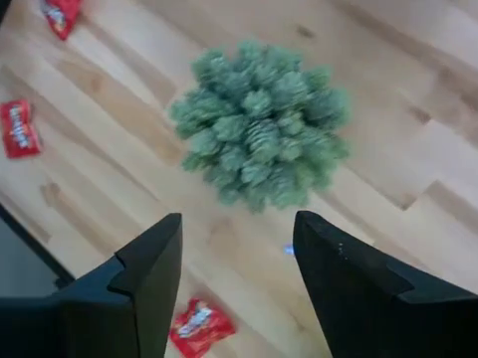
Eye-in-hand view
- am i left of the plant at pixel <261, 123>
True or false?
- true
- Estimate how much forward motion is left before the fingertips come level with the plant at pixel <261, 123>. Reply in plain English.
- Around 142 mm to go.
